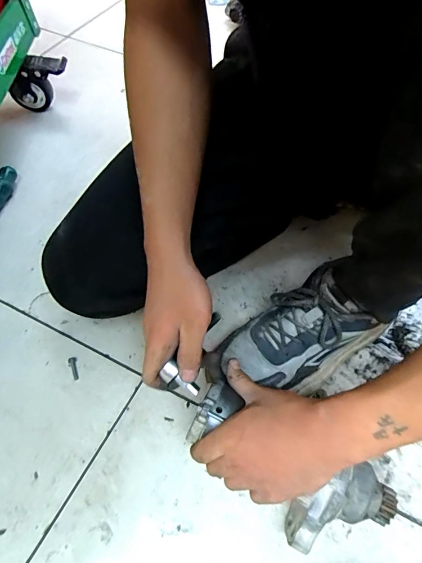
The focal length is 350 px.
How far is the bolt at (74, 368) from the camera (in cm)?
44.1
